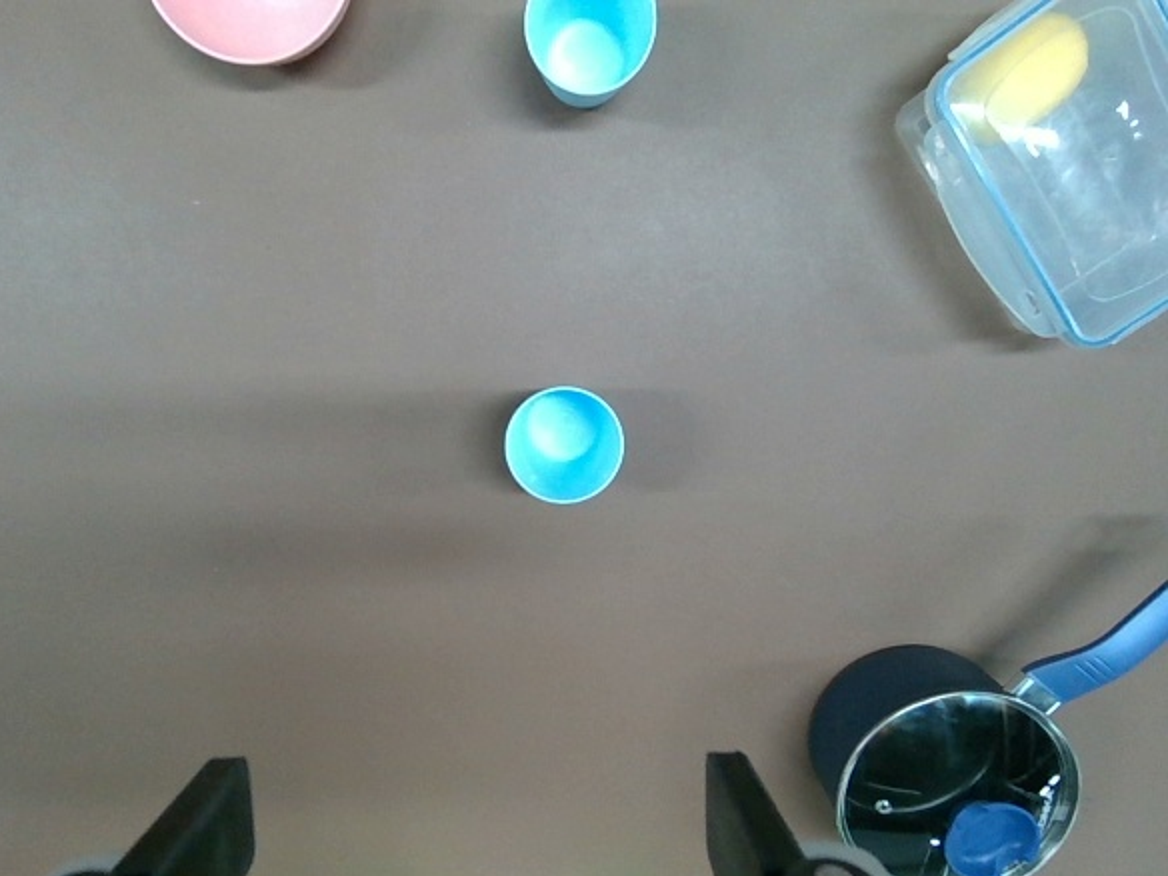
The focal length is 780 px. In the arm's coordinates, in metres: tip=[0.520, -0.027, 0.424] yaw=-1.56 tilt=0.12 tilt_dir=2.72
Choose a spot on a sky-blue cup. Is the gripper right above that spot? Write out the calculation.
Sky-blue cup: pixel (563, 443)
Spot straight below the gripper: (541, 437)
Gap right in the picture ≈ 0.017 m
Gap up in the picture ≈ -0.003 m
Picture right, in the arm's axes = (cos(yaw), sin(yaw)) = (cos(-1.56), sin(-1.56)) = (0.011, -1.000)
Picture up, in the arm's axes = (-sin(yaw), cos(yaw)) = (1.000, 0.011)
Move = gap right × picture right + gap up × picture up = 0.017 × (0.011, -1.000) + (-0.003) × (1.000, 0.011) = (-0.003, -0.017) m
Goal = tip + move = (0.520, -0.027) + (-0.003, -0.017) = (0.517, -0.044) m
Distance to move = √((-0.003)² + (-0.017)²) = 0.017 m
Lined up (within 0.02 m)? 0.017 < 0.02, so yes
